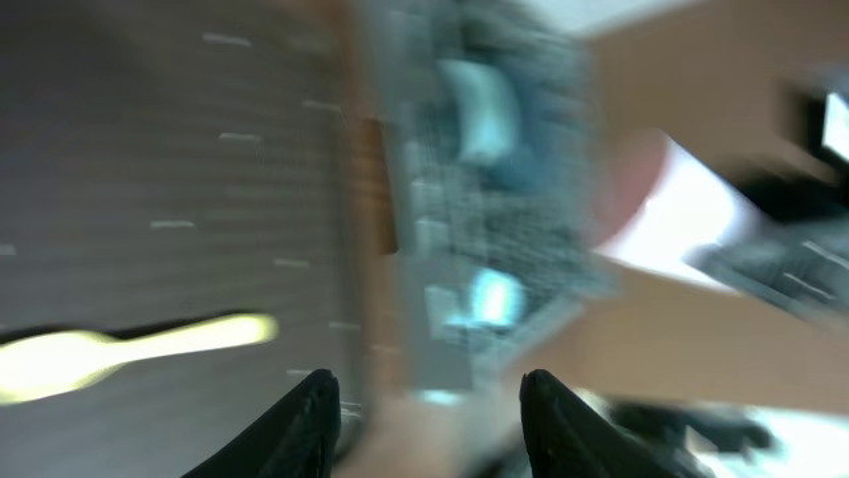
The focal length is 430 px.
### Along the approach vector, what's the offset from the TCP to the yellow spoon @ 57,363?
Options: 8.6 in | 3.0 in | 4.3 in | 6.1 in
4.3 in

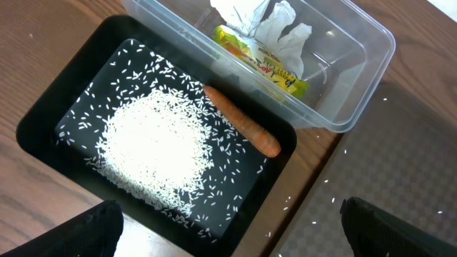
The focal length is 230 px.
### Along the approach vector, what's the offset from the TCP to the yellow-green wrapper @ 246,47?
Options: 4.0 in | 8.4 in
8.4 in

